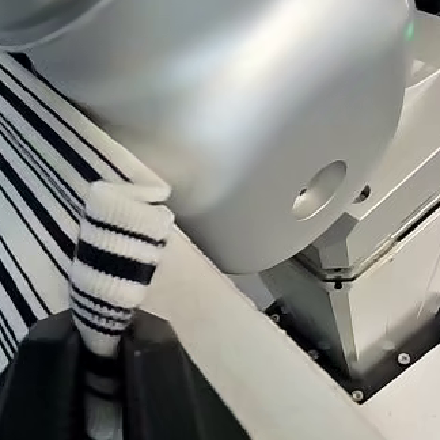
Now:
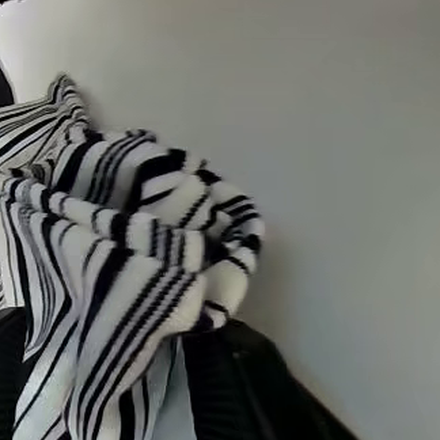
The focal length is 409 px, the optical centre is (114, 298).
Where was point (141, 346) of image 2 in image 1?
moved
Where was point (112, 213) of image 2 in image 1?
moved
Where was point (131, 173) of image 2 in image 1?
moved
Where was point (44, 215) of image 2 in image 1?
moved
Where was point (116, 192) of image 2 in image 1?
moved
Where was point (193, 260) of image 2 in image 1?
moved
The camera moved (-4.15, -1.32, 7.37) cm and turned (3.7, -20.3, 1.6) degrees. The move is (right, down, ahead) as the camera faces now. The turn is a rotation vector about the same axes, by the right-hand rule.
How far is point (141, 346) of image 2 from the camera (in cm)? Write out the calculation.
In image 1: it moved, so can't triangulate
Depth ≈ 8.9 cm
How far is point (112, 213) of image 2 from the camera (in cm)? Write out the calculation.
In image 1: it moved, so can't triangulate
Depth ≈ 10.4 cm
